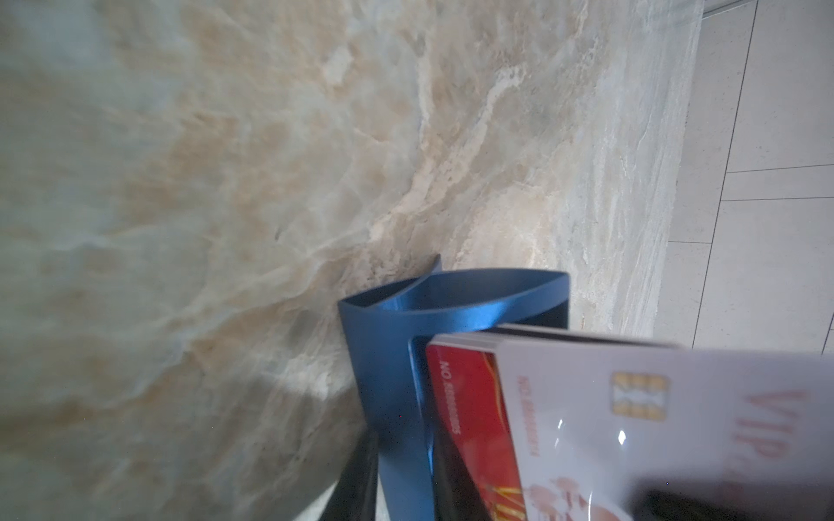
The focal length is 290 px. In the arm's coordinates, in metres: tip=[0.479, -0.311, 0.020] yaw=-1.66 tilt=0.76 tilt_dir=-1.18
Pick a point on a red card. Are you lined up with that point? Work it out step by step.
Red card: pixel (465, 406)
Going straight down, the gripper lands at: (401, 444)
Gap right in the image: about 0.005 m
Gap up in the image: about 0.021 m
Image right, in the arm's axes = (cos(yaw), sin(yaw)) = (cos(-1.66), sin(-1.66)) = (-0.089, -0.996)
Image up, in the arm's axes = (-sin(yaw), cos(yaw)) = (0.996, -0.089)
Move = gap right * image right + gap up * image up = 0.005 * (-0.089, -0.996) + 0.021 * (0.996, -0.089) = (0.020, -0.007) m
Goal = tip + move = (0.479, -0.311) + (0.020, -0.007) = (0.499, -0.318) m
Distance to move = sqrt(0.020^2 + (-0.007)^2) = 0.021 m
Lined up (within 0.02 m)? 0.021 >= 0.02, so no
